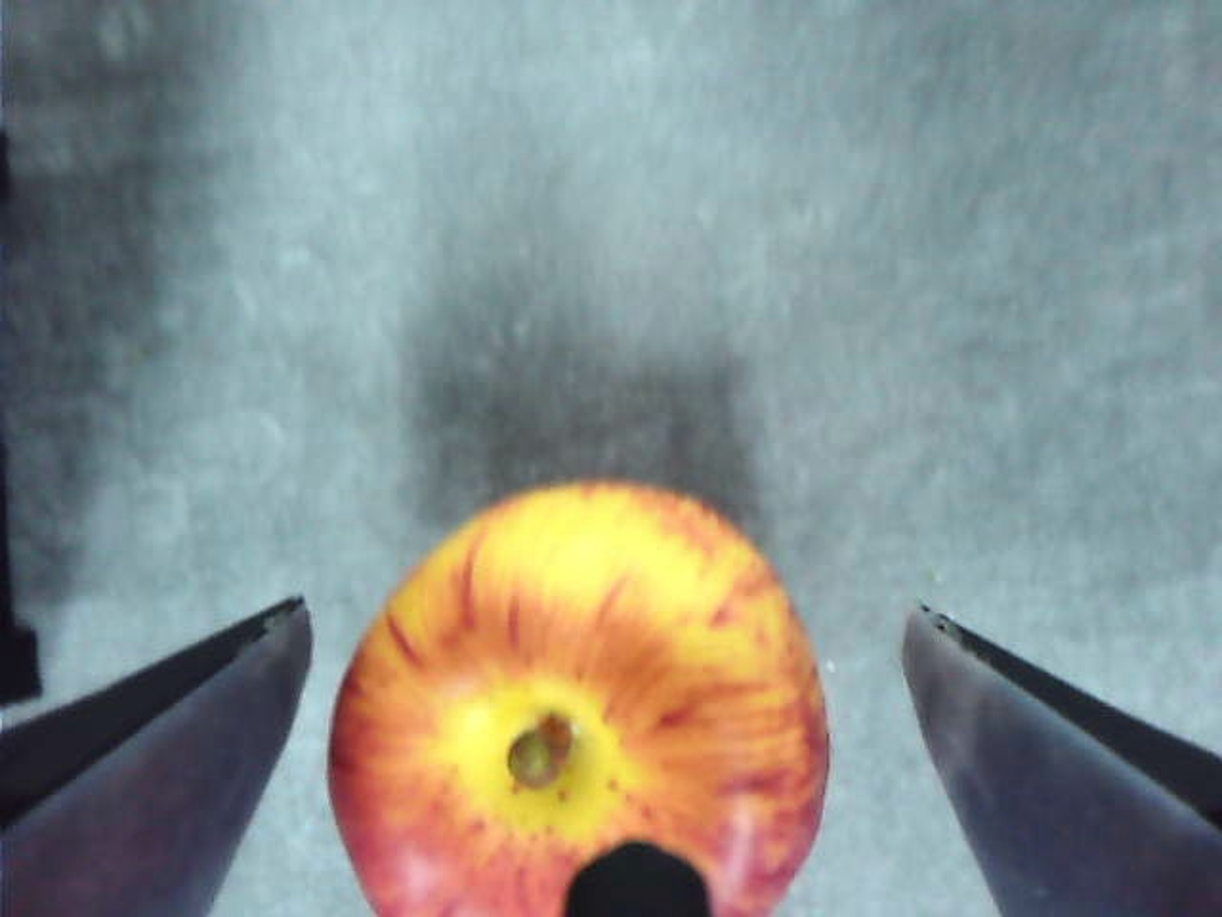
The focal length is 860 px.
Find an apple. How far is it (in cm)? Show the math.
Pixel: (587, 679)
Opposite edges: (337, 699), (821, 699)
Apparent size = 821 - 337 = 484 px
Physical size ~ 6.6 cm
Depth = focal length * physical size / apparent size = 860 * 6.6 / 484 = 11.7 cm
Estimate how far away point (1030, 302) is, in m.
0.172
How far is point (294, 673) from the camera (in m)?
0.118
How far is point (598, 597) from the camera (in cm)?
10.9
